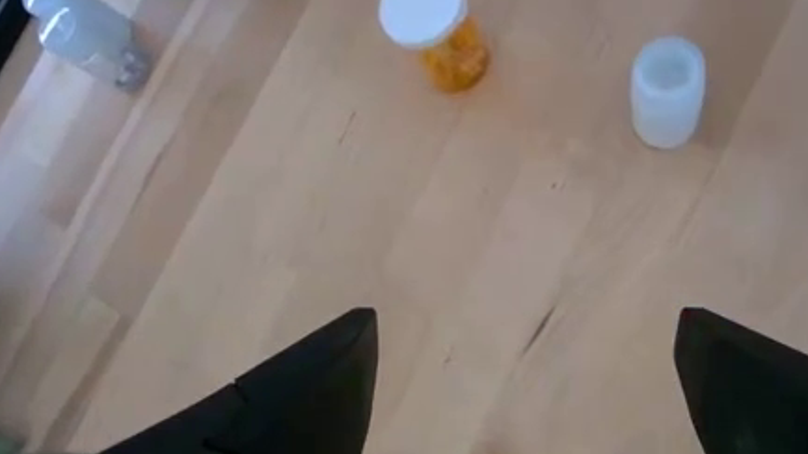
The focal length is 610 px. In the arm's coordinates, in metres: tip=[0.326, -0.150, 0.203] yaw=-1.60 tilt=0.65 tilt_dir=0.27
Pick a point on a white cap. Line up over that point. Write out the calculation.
White cap: pixel (432, 32)
Going straight down, the gripper lands at: (583, 384)
Gap right in the picture ~ -0.062 m
Gap up in the picture ~ 0.169 m
Picture right, in the arm's axes = (cos(yaw), sin(yaw)) = (cos(-1.60), sin(-1.60)) = (-0.029, -1.000)
Picture up, in the arm's axes = (-sin(yaw), cos(yaw)) = (1.000, -0.029)
Move = gap right * picture right + gap up * picture up = -0.062 * (-0.029, -1.000) + 0.169 * (1.000, -0.029) = (0.171, 0.057) m
Target = tip + move = (0.326, -0.150) + (0.171, 0.057) = (0.497, -0.093) m
Length of the move = sqrt(0.171**2 + 0.057**2) = 0.180 m
Lined up already (within 0.02 m)? 0.180 >= 0.02, so no
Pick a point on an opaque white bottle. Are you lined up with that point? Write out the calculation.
Opaque white bottle: pixel (667, 92)
Going straight down, the gripper lands at: (583, 384)
Gap right in the picture ~ 0.046 m
Gap up in the picture ~ 0.122 m
Picture right, in the arm's axes = (cos(yaw), sin(yaw)) = (cos(-1.60), sin(-1.60)) = (-0.029, -1.000)
Picture up, in the arm's axes = (-sin(yaw), cos(yaw)) = (1.000, -0.029)
Move = gap right * picture right + gap up * picture up = 0.046 * (-0.029, -1.000) + 0.122 * (1.000, -0.029) = (0.121, -0.050) m
Target = tip + move = (0.326, -0.150) + (0.121, -0.050) = (0.447, -0.200) m
Length of the move = sqrt(0.121**2 + (-0.050)**2) = 0.131 m
Lined up (within 0.02 m)? 0.131 >= 0.02, so no
